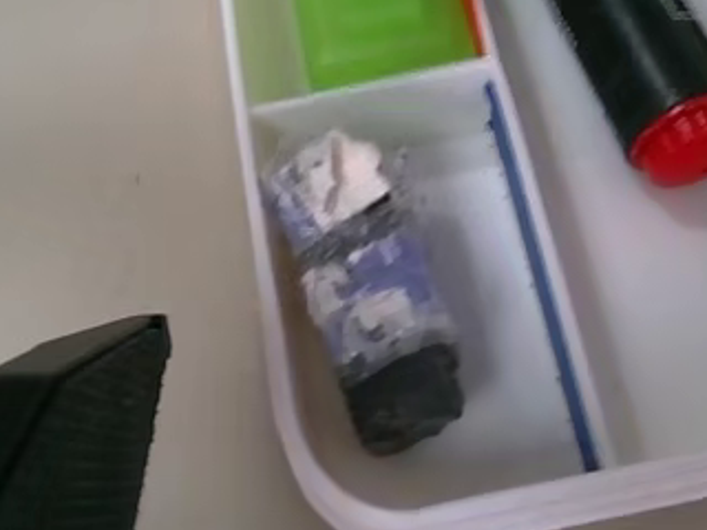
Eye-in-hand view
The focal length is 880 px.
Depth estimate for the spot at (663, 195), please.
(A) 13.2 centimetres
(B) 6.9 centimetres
A
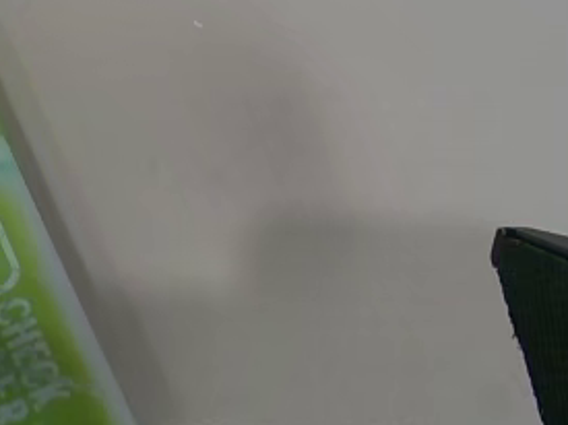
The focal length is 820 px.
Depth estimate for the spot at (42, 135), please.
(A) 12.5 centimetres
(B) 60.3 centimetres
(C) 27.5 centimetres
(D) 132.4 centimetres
A
